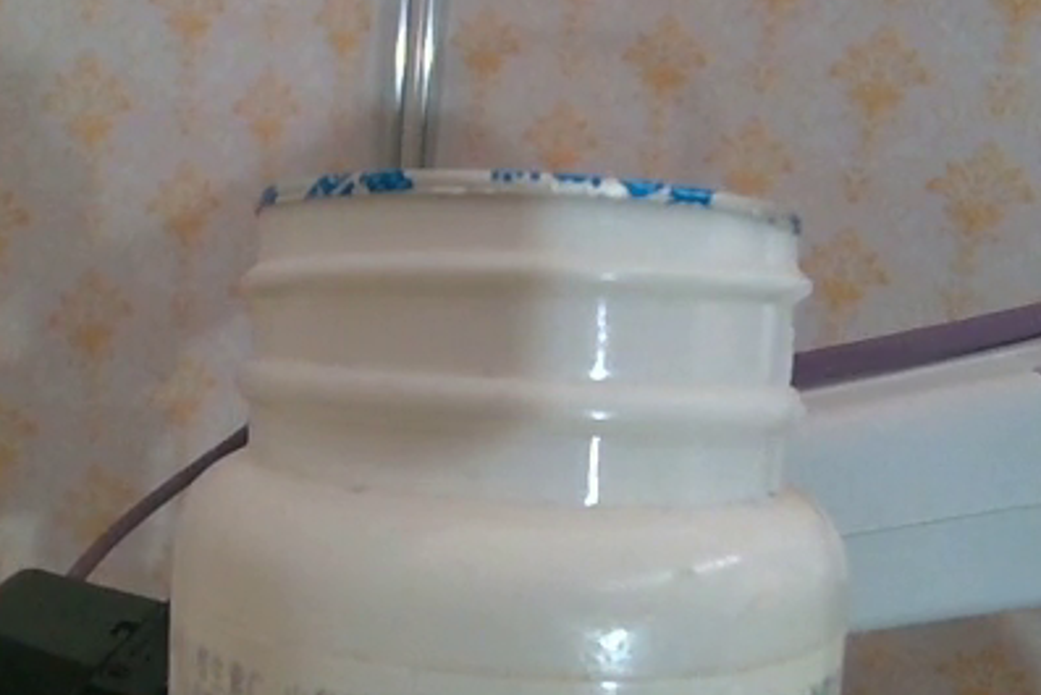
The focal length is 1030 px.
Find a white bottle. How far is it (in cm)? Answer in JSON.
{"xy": [512, 601], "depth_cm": 5.4}
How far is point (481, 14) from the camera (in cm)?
76.4
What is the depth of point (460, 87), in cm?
78.5
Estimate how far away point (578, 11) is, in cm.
72.4
